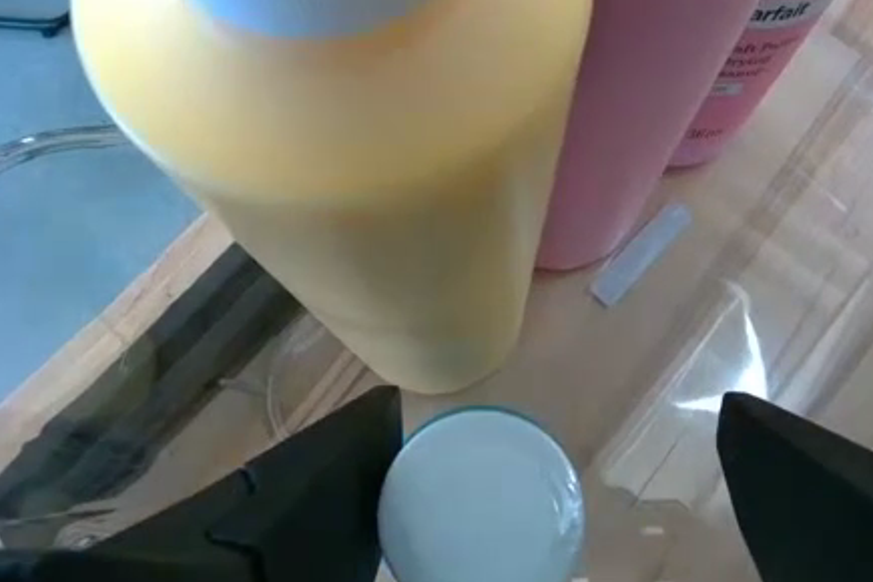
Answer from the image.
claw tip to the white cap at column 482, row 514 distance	3.1 cm
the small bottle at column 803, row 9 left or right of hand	right
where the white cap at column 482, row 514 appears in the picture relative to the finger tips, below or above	below
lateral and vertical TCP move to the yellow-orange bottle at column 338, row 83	2.3 cm left, 5.5 cm up
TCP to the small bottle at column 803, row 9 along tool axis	4.6 cm
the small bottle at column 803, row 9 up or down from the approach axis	up
